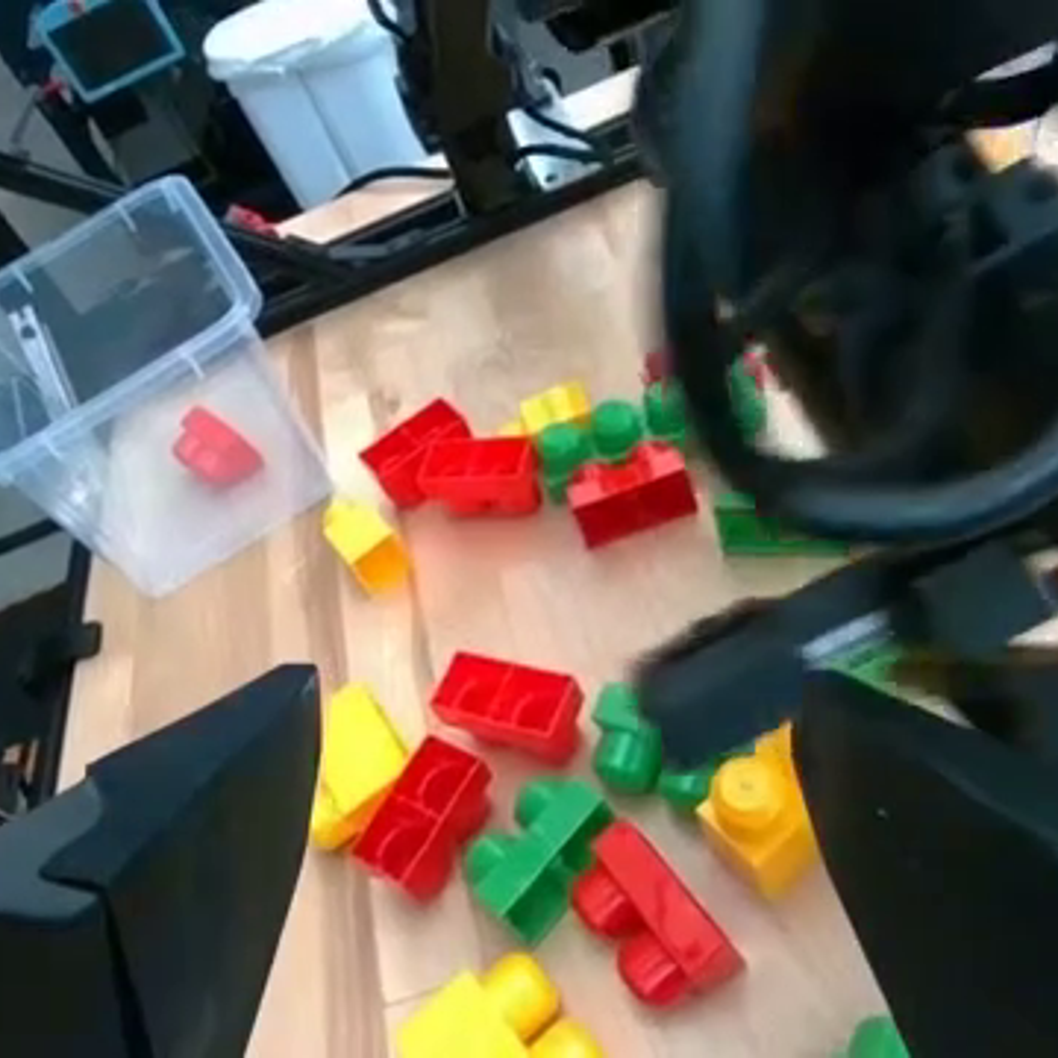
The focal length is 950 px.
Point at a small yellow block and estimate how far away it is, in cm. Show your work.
Pixel: (360, 533)
Edges: (335, 501), (397, 584)
Size in pixels = √((397 - 335)² + (584 - 501)²) = 104 px
True size ≈ 6.1 cm
Depth = focal length · true size / size in pixels = 950 · 6.1 / 104 = 55.7 cm
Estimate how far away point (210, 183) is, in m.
2.87
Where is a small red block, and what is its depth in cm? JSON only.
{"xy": [216, 454], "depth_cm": 55.7}
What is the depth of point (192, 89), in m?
2.67
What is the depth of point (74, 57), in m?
2.43
